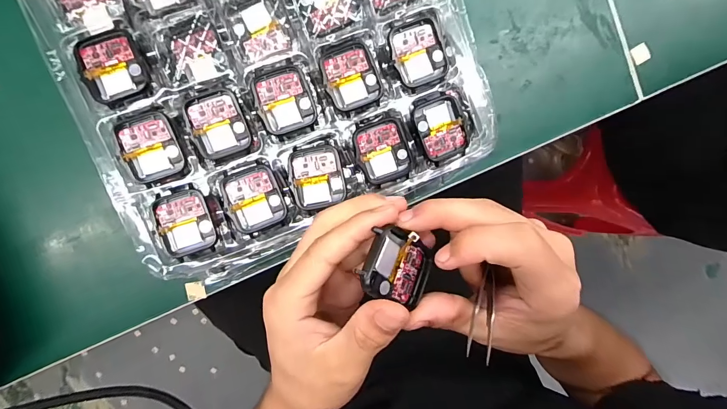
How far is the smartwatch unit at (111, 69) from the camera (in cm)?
23.2
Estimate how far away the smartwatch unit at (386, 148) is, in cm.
26.0
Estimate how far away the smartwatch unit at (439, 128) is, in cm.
26.0
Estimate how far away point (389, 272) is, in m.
0.184
